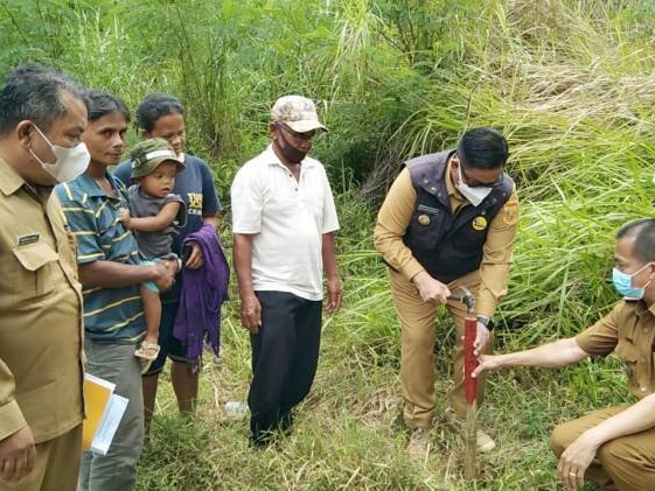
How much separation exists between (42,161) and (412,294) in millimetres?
2083

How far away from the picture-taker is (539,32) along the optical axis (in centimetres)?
689

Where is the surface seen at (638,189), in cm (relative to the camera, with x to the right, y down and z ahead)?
(186, -34, 462)

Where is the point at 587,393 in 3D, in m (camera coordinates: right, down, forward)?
(1.34, 0.76, 3.97)

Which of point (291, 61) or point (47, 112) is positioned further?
point (291, 61)

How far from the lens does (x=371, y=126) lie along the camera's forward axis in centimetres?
648

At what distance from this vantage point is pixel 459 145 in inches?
141

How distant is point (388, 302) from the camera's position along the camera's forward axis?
494 centimetres

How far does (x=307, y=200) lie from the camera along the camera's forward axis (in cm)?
373

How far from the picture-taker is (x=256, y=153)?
6.89 metres

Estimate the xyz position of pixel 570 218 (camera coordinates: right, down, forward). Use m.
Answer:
(1.48, -0.16, 4.72)

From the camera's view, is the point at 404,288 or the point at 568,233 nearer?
the point at 404,288

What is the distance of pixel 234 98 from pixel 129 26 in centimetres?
113

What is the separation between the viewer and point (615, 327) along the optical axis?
334 centimetres

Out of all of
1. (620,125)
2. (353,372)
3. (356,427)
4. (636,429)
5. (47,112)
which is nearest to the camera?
(47,112)

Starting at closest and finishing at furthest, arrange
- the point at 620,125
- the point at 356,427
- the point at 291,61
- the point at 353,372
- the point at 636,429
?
the point at 636,429 → the point at 356,427 → the point at 353,372 → the point at 620,125 → the point at 291,61

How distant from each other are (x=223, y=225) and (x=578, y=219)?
9.91 ft

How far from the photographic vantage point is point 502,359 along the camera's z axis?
336 centimetres

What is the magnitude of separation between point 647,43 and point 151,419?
504 centimetres

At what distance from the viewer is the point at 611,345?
339 centimetres

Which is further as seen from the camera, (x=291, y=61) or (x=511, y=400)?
(x=291, y=61)

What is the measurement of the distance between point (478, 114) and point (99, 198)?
144 inches

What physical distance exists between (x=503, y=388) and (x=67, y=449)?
2418mm
